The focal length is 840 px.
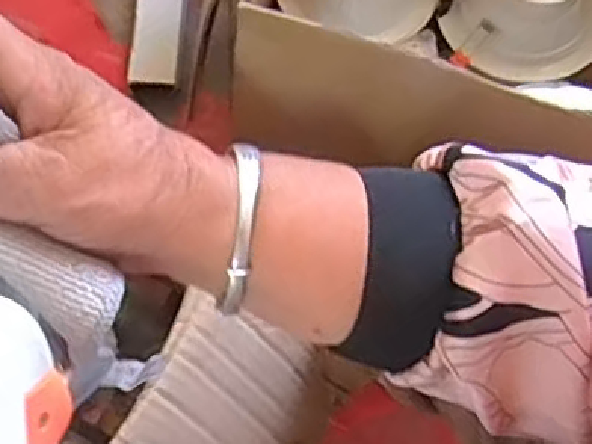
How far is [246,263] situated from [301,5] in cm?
69.8

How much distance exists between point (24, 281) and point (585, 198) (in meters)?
0.218

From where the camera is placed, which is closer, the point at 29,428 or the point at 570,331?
the point at 29,428

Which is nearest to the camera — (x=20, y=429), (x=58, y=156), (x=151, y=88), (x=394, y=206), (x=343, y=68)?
(x=20, y=429)

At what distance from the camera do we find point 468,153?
32.6 centimetres

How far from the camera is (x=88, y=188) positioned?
10.18 inches

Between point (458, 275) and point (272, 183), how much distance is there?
0.074 m

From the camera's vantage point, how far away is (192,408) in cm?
48.5

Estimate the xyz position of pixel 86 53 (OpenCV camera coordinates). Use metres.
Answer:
(-0.248, -0.199, 0.989)

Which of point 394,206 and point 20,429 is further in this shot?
point 394,206

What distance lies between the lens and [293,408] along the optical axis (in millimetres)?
538

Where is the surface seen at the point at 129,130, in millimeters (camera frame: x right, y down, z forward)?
(-54, -30, 271)

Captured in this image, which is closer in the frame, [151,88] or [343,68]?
[343,68]

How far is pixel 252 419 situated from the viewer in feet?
1.695

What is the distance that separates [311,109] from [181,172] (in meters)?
0.336

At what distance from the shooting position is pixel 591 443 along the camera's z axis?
335mm

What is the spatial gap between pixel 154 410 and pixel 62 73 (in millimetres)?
254

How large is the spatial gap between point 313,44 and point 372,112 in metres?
0.067

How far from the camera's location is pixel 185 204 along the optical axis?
0.282 m

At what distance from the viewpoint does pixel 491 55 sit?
94.0 cm

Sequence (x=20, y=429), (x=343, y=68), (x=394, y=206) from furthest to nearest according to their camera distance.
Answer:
(x=343, y=68) → (x=394, y=206) → (x=20, y=429)

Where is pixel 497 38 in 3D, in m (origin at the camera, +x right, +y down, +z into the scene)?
(0.218, -0.199, 0.928)

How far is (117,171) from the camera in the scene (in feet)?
0.865
